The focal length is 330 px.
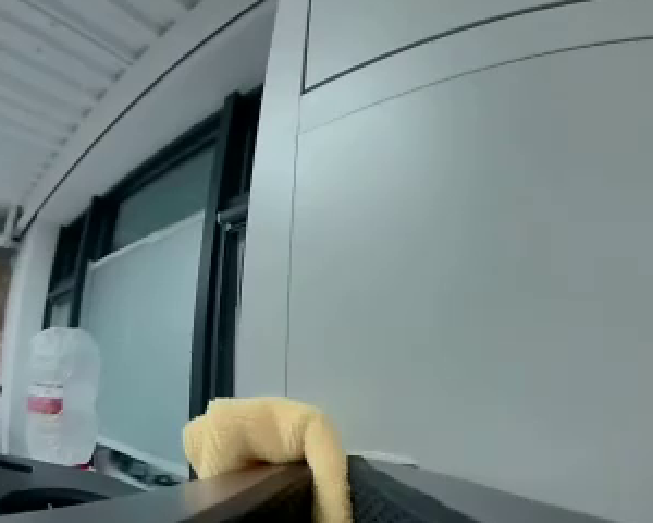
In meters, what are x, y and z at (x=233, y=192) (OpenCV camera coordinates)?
(-0.436, -0.328, 1.525)

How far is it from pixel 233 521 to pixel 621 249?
128 mm

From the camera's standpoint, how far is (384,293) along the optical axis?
0.396 feet

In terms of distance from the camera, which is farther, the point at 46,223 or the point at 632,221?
the point at 46,223

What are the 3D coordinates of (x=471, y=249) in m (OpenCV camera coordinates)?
(0.050, -0.005, 0.108)

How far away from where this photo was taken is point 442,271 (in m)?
0.11

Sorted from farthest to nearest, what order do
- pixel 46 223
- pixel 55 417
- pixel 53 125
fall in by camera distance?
pixel 46 223 → pixel 53 125 → pixel 55 417

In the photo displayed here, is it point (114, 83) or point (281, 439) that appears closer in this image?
point (281, 439)

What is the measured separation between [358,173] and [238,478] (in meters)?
0.12

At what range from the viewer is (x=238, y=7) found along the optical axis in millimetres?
1303

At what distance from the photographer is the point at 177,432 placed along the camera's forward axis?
133.2 centimetres

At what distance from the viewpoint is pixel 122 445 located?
1.59m

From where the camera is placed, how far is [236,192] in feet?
5.04

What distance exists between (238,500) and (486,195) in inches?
4.77

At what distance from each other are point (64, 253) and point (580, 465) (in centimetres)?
403.1

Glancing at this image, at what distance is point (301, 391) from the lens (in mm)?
127

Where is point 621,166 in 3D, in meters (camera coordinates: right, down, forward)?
(0.097, -0.034, 0.086)

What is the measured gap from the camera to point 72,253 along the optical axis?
2.88 m

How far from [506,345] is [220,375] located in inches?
51.81

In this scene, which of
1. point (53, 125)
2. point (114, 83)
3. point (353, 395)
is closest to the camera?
point (353, 395)

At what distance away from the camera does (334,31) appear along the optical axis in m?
0.18

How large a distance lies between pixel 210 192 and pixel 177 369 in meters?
0.85

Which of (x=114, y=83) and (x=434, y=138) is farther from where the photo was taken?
(x=114, y=83)
